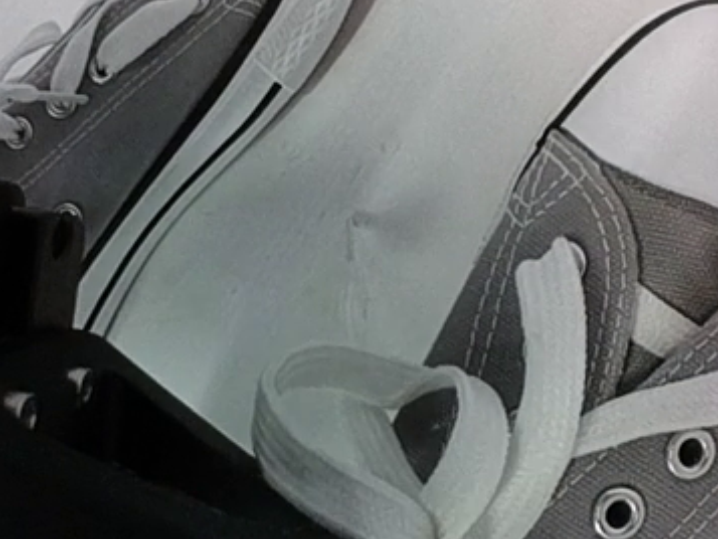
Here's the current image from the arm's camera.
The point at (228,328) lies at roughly 0.205m from the camera.
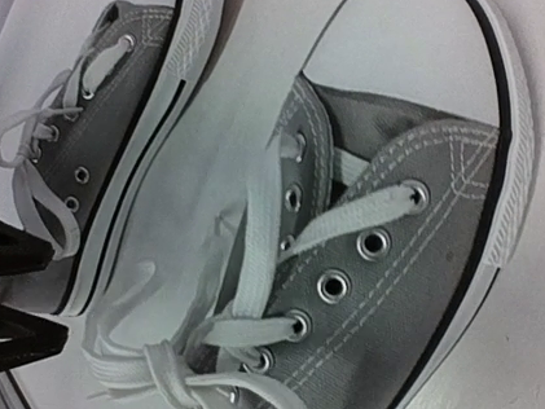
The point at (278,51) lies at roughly 0.210m from the camera.
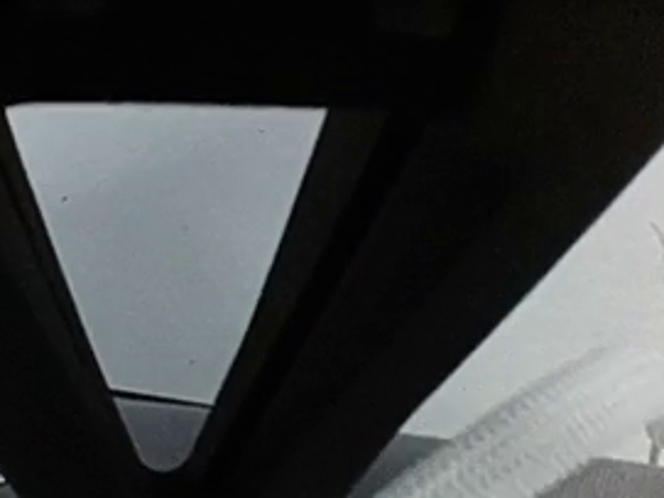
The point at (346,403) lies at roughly 0.070m from the camera.
